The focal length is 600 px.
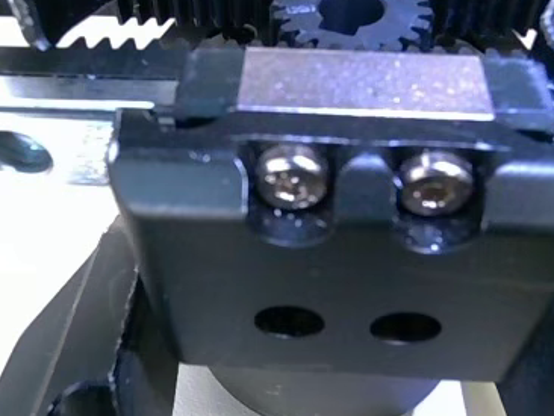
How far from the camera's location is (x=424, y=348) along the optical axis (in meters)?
0.068

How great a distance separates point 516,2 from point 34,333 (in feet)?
0.230

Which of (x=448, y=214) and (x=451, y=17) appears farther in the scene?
(x=451, y=17)

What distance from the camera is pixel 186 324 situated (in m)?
0.068

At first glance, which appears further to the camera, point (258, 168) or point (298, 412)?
point (298, 412)

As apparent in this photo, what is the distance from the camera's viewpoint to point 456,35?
79mm

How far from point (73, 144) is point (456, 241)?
0.040m

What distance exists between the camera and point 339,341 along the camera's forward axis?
0.219 ft

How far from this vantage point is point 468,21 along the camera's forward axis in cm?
7.7

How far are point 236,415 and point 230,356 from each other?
0.037 meters

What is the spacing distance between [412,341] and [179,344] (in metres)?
0.027

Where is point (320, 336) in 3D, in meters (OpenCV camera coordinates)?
(0.005, 0.014, 0.066)

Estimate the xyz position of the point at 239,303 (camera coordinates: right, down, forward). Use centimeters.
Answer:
(-0.4, 1.0, 6.3)

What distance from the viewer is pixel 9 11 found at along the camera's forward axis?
73mm

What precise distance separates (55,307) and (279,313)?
25 millimetres

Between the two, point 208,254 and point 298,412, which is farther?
point 298,412

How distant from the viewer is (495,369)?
0.238ft

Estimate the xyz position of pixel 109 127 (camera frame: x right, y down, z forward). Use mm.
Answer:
(-17, -8, 62)

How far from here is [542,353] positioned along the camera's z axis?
71mm

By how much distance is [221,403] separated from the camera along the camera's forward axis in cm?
10.4
